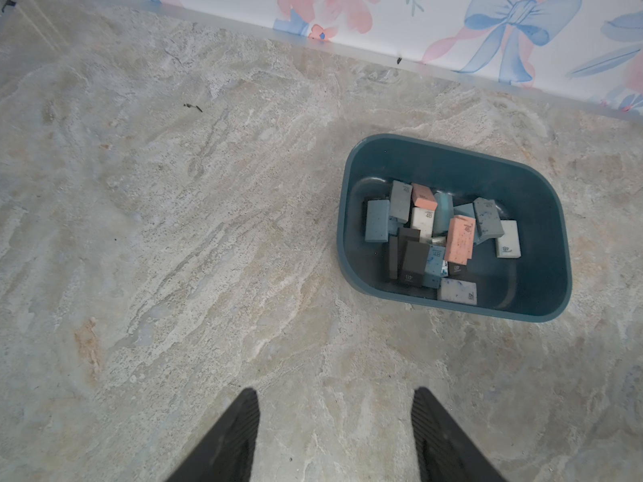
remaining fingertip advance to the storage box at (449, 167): 257mm
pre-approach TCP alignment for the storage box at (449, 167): 131mm right / 21mm up
